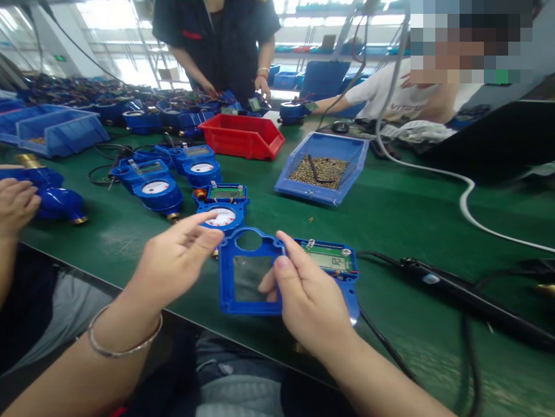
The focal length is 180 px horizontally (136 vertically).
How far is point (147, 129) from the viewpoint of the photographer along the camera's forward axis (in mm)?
695

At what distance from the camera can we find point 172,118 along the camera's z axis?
2.223ft

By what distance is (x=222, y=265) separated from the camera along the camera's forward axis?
18.3 cm

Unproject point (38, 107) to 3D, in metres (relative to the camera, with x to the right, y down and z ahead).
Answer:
(-1.000, -0.569, 0.578)

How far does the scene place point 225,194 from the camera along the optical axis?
34.1cm

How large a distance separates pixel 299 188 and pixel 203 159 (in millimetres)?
254

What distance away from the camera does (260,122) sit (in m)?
0.64

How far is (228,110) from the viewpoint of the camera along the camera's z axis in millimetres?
701

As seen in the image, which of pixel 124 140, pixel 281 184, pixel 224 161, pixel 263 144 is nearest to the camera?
pixel 281 184

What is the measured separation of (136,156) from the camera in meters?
0.48

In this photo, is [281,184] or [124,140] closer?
[281,184]

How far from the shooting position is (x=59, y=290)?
1.147 ft

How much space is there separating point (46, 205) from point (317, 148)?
71.0 cm

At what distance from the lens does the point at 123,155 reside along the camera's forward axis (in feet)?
1.68

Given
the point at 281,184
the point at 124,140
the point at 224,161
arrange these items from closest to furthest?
the point at 281,184 < the point at 224,161 < the point at 124,140

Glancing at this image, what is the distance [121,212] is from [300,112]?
920 mm

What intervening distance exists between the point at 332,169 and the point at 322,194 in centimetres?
16.5

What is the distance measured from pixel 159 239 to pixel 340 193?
40.1 cm

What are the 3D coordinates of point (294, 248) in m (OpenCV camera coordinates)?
(0.016, 0.052, 0.189)

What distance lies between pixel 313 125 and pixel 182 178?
2.759ft

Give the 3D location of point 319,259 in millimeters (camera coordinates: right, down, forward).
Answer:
(54, 92, 267)
